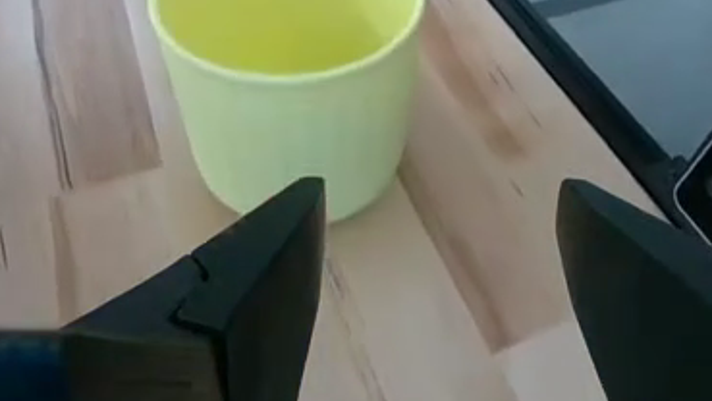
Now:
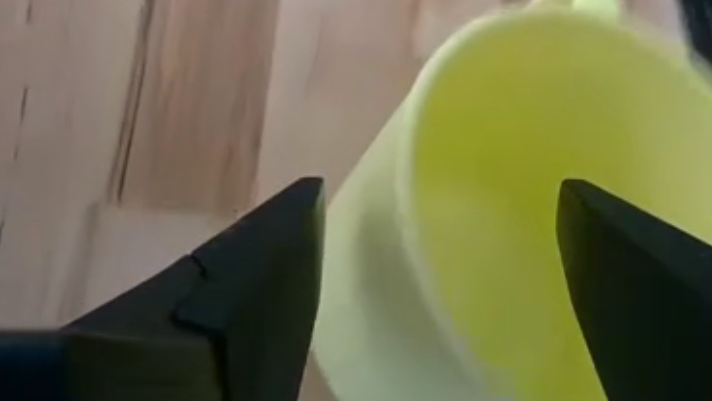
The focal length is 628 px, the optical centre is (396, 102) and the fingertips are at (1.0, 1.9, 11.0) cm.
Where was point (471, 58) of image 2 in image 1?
out of view
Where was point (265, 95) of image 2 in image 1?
[144, 98]
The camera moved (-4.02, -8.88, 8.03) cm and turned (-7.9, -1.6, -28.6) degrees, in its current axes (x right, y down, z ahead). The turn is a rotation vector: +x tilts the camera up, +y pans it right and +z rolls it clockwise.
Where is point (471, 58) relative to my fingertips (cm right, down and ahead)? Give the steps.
Same point in image 1: out of view, so can't triangulate
Depth ≈ 12.0 cm
Right of the camera = (x - centre x) * depth / focal length = (471 - 396) * 12.0 / 628 = 1.4 cm
Down from the camera = (y - centre y) * depth / focal length = (58 - 102) * 12.0 / 628 = -0.8 cm
From the fingertips = (right, down, depth) - fingertips = (1.4, -0.8, 12.0) - (1.0, 1.9, 11.0) = (0.4, -2.7, 1.0) cm
Between the fingers? no
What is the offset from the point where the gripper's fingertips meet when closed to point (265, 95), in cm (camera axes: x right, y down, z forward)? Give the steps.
Same point in image 1: (144, 98)
Lens distortion: small
Corrected for the turn = (144, 98) rotated by (7.9, 1.6, 28.6) degrees = (212, -103)
Parallax in y = -103 - 95 = -198 px
Pixels from centre = -103 - 102 = -205 px
Depth = (focal length * move down - pixels from centre * move ahead) / parallax = (628 * (-8.88) - (-205) * 8.03) / (-198) = (-5576.64 - (-1646.15)) / (-198) = -3930.49 / (-198) = 19.9 cm
Right of the camera = (x - centre x) * depth / focal length = (265 - 396) * 19.9 / 628 = -4.2 cm
Down from the camera = (y - centre y) * depth / focal length = (95 - 102) * 19.9 / 628 = -0.2 cm
From the fingertips = (right, down, depth) - fingertips = (-4.2, -0.2, 19.9) - (1.0, 1.9, 11.0) = (-5.2, -2.1, 8.9) cm
Between the fingers? no
